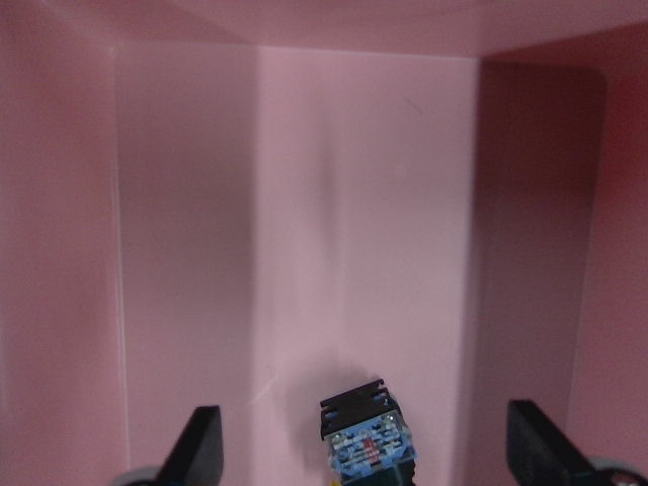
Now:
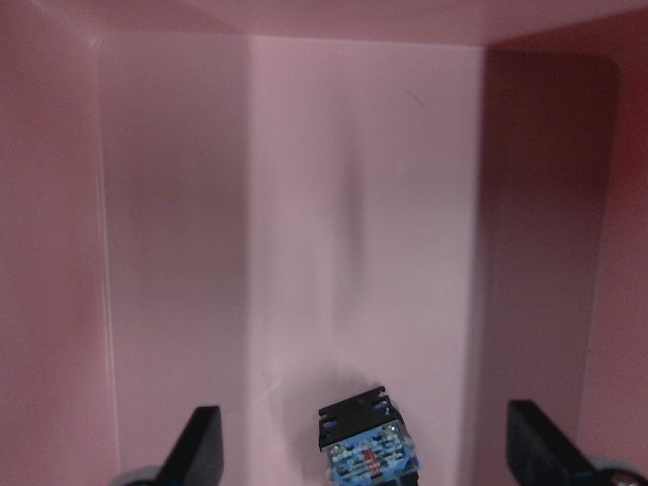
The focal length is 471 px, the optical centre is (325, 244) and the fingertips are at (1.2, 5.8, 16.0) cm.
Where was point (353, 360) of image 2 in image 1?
[353, 354]
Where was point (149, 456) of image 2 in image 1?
[153, 452]
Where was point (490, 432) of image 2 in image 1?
[483, 424]
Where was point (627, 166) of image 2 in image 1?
[613, 170]
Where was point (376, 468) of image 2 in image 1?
[375, 456]
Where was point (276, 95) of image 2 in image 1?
[284, 103]
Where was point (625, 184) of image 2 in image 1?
[611, 187]
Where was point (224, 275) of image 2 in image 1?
[230, 275]
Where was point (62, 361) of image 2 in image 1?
[79, 356]
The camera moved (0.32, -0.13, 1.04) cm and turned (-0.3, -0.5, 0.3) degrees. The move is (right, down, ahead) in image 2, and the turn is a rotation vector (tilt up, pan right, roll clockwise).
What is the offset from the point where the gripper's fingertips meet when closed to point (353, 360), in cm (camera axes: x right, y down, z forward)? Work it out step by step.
In image 1: (353, 354)
Lens distortion: small
Without the rotation = (353, 354) rotated by (0.3, 0.5, -0.3) degrees = (358, 351)
Shift in y = 351 - 360 = -9 px, too small to triangulate
Estimated depth ~ 21.0 cm
Right of the camera = (x - centre x) * depth / focal length = (353 - 325) * 21.0 / 471 = 1.2 cm
Down from the camera = (y - centre y) * depth / focal length = (360 - 244) * 21.0 / 471 = 5.2 cm
Offset = (right, down, depth) - fingertips = (1.2, 5.2, 21.0) - (1.2, 5.8, 16.0) = (0.0, -0.6, 5.0) cm
Between the fingers? no
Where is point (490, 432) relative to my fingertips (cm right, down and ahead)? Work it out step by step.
In image 1: (483, 424)
Lens distortion: small
Without the rotation = (483, 424) rotated by (0.3, 0.5, -0.3) degrees = (488, 421)
Shift in y = 421 - 432 = -11 px
Pixels from centre = 421 - 244 = 177 px
Depth = (focal length * move down - pixels from centre * move ahead) / shift = (471 * (-0.13) - 177 * 1.04) / (-11) = (-61.23 - 184.08) / (-11) = -245.31 / (-11) = 22.3 cm
Right of the camera = (x - centre x) * depth / focal length = (490 - 325) * 22.3 / 471 = 7.8 cm
Down from the camera = (y - centre y) * depth / focal length = (432 - 244) * 22.3 / 471 = 8.9 cm
Offset = (right, down, depth) - fingertips = (7.8, 8.9, 22.3) - (1.2, 5.8, 16.0) = (6.6, 3.1, 6.3) cm
Between the fingers? no
